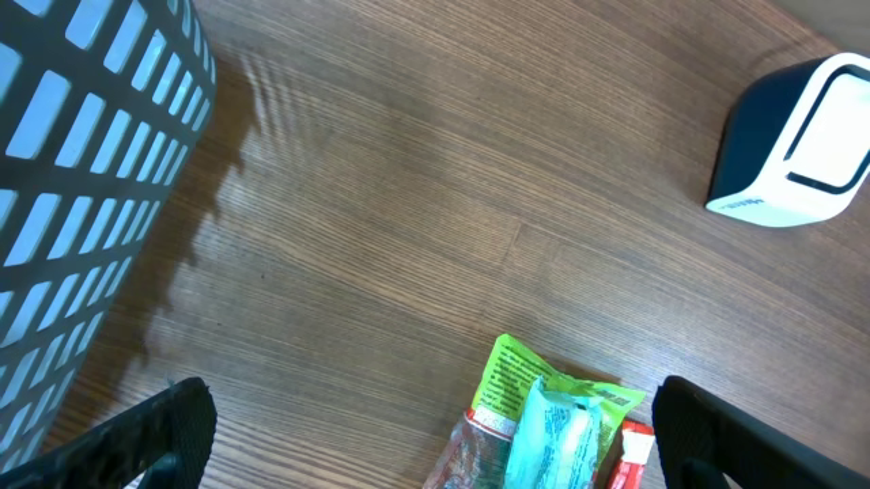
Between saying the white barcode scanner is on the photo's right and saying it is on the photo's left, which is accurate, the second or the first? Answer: the first
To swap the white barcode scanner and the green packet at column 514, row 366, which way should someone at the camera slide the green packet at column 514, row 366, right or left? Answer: right
